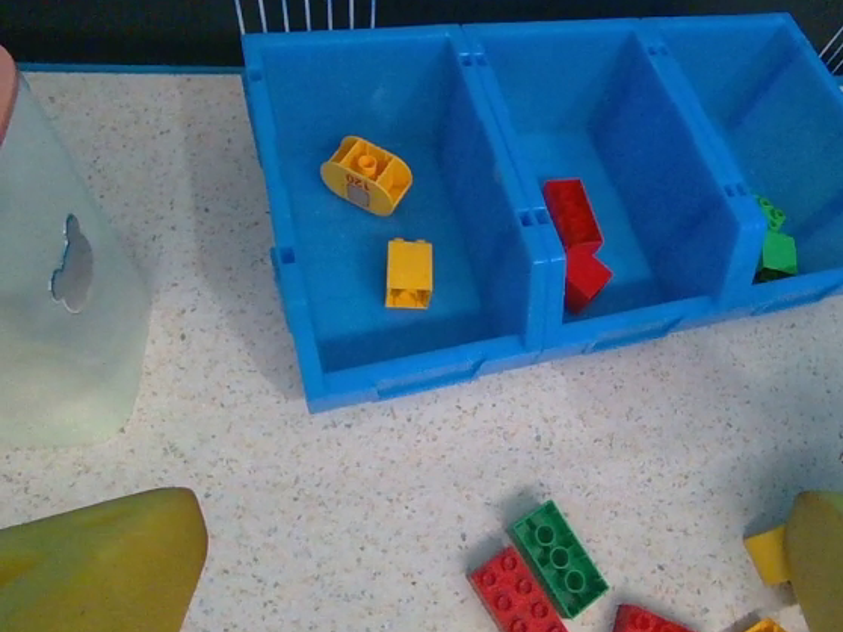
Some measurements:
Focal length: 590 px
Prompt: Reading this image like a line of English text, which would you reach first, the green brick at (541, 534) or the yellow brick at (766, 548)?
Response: the green brick

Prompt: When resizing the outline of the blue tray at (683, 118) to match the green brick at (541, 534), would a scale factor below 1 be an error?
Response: no

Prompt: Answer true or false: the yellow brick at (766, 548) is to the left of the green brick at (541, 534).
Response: false

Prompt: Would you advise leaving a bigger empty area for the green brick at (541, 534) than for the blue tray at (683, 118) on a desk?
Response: no

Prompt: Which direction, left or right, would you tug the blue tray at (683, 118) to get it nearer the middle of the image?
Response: left

